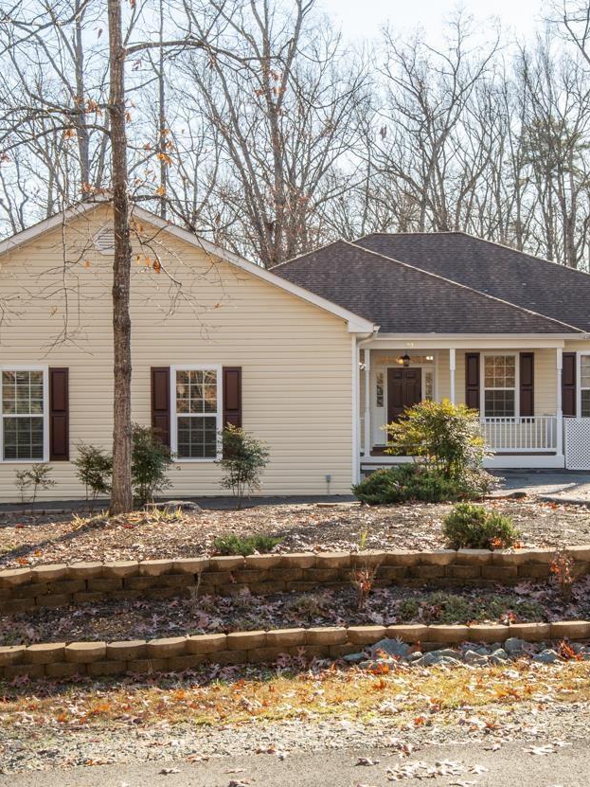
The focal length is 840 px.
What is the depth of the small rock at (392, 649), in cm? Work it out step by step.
Endpoints: (369, 647), (410, 650)
True size: about 31.0 cm
Size in pixels = sqrt((410 - 369)^2 + (650 - 647)^2) = 41 px
Distance = focal length * true size / size in pixels = 840 * 31.0 / 41 = 635.1 cm
